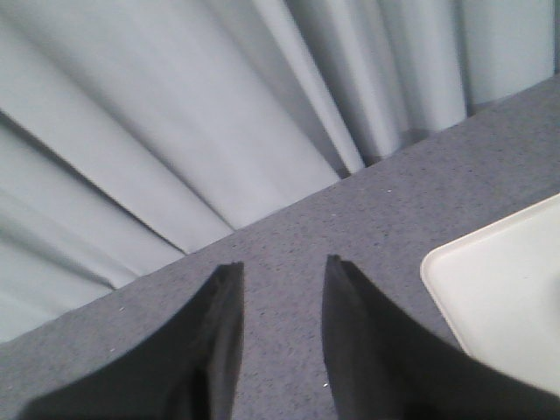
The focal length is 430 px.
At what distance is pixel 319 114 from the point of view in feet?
1.937

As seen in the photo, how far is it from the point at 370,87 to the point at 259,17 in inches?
7.26

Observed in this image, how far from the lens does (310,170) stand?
2.101 ft

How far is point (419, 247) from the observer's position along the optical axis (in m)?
0.543

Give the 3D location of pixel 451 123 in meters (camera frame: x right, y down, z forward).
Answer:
(0.257, -0.101, 0.650)

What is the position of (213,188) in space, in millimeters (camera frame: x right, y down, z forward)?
(-99, -3, 632)

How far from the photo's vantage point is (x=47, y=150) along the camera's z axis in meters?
0.528

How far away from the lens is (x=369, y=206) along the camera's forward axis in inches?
24.23

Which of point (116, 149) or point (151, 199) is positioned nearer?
point (116, 149)

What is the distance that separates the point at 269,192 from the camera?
65.3 cm

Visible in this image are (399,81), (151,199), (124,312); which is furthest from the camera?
(124,312)

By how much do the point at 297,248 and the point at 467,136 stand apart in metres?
0.293

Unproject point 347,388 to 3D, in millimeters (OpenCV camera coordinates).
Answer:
(15, 43, 93)

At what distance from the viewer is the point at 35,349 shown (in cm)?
70.7

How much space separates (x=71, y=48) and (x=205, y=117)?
164mm

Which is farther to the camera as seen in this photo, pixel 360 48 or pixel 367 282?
pixel 360 48

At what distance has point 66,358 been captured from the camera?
2.190 ft

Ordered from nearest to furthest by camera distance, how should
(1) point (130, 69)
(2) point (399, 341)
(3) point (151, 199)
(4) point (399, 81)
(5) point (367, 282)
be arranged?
1. (2) point (399, 341)
2. (5) point (367, 282)
3. (1) point (130, 69)
4. (3) point (151, 199)
5. (4) point (399, 81)

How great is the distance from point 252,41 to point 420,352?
49.0cm

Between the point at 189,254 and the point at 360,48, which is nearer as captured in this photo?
the point at 360,48

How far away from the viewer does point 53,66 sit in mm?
458

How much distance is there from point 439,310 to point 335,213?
7.96 inches

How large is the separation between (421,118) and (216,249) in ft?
1.246
